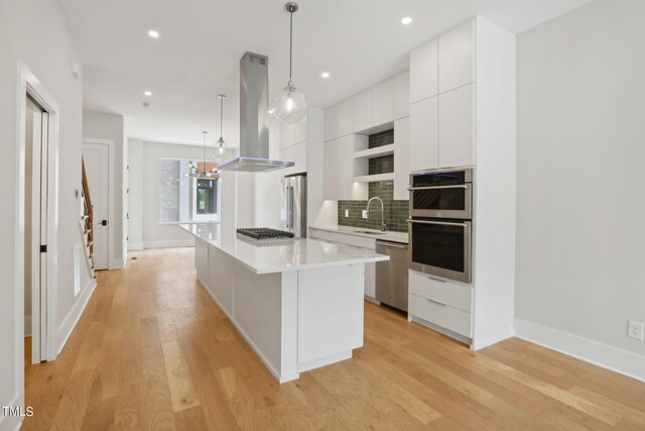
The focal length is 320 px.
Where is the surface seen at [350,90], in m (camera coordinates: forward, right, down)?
(4.45, 0.38, -1.73)

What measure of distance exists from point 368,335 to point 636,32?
10.3 feet

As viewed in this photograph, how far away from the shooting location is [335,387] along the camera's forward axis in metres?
2.16

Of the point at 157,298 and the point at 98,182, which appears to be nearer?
the point at 157,298

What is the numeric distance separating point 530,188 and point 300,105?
86.4 inches

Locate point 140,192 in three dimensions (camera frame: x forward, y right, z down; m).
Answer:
(8.20, -4.65, -0.59)

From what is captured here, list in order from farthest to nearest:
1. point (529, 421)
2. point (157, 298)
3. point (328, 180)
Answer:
point (328, 180) > point (157, 298) > point (529, 421)

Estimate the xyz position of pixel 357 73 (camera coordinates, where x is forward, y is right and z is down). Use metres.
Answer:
(3.90, 0.42, -1.73)

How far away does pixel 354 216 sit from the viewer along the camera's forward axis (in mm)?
5230

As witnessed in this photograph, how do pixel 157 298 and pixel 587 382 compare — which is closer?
pixel 587 382

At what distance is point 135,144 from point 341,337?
7.93 m

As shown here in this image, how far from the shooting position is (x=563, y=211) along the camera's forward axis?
2.70 meters

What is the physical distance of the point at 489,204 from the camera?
111 inches

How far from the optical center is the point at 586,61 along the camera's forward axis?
2.56 m

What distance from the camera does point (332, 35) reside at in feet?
10.1

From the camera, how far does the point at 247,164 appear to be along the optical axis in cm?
341

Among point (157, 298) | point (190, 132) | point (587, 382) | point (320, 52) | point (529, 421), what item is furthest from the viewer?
point (190, 132)

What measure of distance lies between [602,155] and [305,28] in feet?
8.81

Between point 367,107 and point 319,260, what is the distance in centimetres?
296

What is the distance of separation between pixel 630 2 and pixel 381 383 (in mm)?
3271

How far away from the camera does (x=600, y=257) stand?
2500 millimetres

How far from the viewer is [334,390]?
6.98 ft

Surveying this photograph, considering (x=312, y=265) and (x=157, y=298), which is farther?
(x=157, y=298)
